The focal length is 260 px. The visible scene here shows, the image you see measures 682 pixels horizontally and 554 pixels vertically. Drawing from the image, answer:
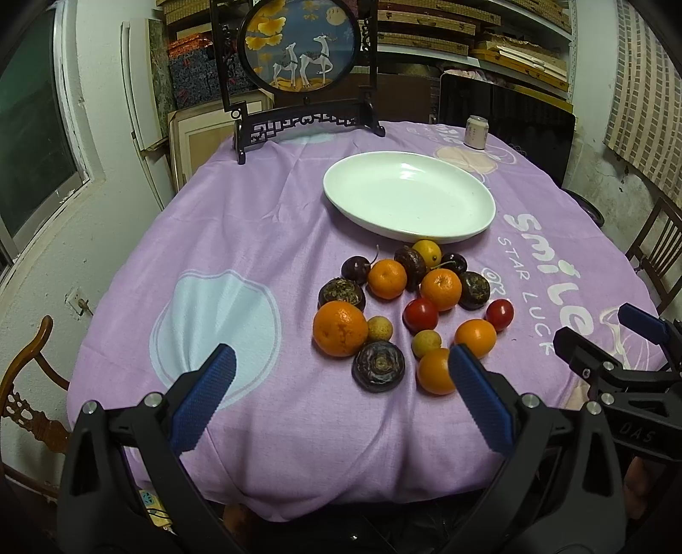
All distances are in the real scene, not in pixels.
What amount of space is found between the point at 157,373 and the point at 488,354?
30.6cm

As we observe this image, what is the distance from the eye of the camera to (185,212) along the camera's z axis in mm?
381

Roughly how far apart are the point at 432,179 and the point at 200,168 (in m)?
0.513

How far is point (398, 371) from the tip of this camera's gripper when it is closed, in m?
0.080

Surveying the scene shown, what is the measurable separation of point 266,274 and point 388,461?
0.709ft

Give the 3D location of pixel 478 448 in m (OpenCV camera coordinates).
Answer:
(0.103, 0.134, 0.142)

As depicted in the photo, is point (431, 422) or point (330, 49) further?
point (330, 49)

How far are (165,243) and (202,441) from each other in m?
0.291

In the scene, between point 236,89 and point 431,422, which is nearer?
point 431,422

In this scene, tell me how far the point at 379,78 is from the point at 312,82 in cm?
77.6

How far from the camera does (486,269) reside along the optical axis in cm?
28.1

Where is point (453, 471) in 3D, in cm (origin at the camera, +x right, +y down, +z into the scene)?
(8.0, 14.3, 13.2)

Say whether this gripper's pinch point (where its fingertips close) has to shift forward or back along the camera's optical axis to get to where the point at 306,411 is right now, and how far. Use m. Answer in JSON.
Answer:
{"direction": "forward", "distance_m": 0.043}

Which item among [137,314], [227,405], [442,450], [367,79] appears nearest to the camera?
[442,450]

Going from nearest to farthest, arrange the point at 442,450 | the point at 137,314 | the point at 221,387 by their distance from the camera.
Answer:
the point at 221,387
the point at 442,450
the point at 137,314

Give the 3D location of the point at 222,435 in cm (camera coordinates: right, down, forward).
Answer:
(-8.9, 12.5, 15.5)

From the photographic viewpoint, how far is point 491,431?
0.209ft

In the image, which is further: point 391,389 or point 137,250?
point 137,250

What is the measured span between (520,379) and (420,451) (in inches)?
4.46

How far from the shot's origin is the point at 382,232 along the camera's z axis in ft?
0.950

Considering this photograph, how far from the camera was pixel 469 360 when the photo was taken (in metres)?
0.091

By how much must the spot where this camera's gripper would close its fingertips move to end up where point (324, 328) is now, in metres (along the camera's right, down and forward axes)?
(-0.012, 0.010, 0.066)

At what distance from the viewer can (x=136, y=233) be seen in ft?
3.521

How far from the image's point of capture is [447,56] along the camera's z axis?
0.952m

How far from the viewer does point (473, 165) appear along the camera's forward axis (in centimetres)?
50.4

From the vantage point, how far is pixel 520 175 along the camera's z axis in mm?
480

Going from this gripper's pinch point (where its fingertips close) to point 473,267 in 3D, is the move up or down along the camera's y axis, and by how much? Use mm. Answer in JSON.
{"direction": "up", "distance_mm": 38}
